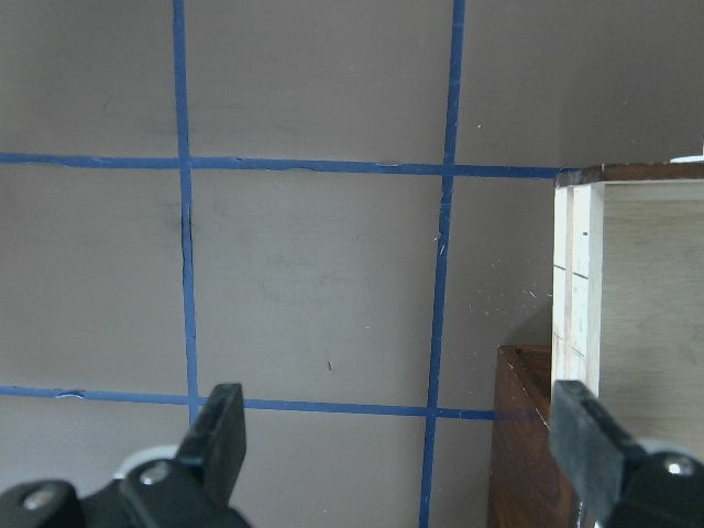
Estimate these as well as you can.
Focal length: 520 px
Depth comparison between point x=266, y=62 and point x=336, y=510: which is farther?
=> Point x=336, y=510.
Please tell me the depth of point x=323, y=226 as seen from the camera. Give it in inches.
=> Approximately 18.7 in.
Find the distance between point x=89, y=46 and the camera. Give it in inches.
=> Approximately 17.7 in.
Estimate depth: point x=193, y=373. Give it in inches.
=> Approximately 20.1 in.
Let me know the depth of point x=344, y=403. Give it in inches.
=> Approximately 20.1 in.
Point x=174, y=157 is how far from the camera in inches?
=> Approximately 18.4 in.
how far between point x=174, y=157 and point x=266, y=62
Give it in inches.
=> Approximately 4.7 in.
